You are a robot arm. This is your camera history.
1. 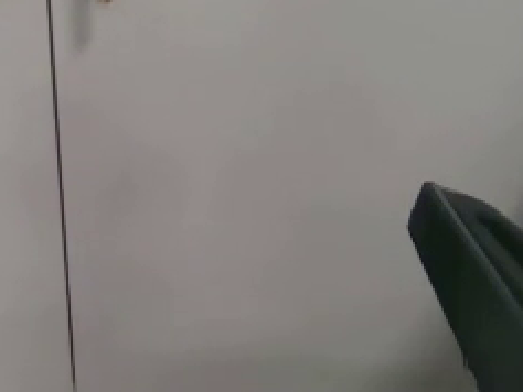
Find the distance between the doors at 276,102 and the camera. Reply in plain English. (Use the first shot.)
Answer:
About 22.3 inches.
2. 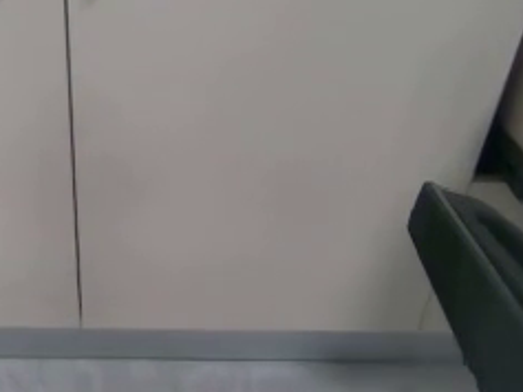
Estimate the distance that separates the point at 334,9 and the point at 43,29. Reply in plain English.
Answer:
I get 9.9 inches.
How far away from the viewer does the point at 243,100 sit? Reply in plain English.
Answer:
Depth: 27.2 inches.
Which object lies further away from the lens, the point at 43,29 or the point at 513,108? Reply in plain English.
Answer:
My answer is the point at 513,108.
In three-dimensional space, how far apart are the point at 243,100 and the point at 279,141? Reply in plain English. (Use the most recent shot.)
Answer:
It's about 2.3 inches.
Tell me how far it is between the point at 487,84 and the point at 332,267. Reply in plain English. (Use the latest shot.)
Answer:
The distance is about 9.7 inches.
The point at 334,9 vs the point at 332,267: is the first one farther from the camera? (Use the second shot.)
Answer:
no
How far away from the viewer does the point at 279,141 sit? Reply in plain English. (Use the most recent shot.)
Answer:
Somewhere near 28.5 inches.
